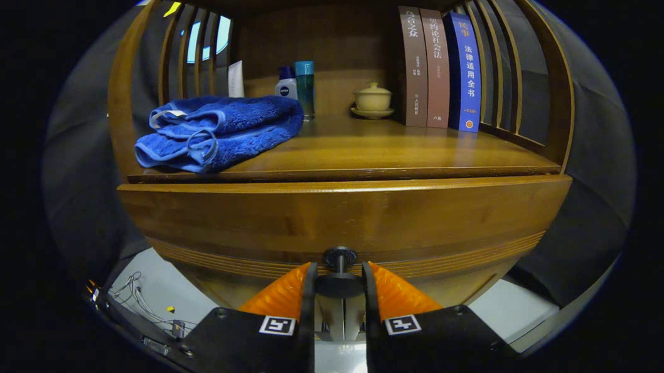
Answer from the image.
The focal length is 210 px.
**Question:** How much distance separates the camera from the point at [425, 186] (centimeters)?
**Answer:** ~11.6cm.

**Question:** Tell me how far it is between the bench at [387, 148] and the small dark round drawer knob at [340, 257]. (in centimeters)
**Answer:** ~11.5cm.

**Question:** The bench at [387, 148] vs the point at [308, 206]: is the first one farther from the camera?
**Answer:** Yes.

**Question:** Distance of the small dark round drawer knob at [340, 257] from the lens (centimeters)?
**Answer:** ~13.5cm.

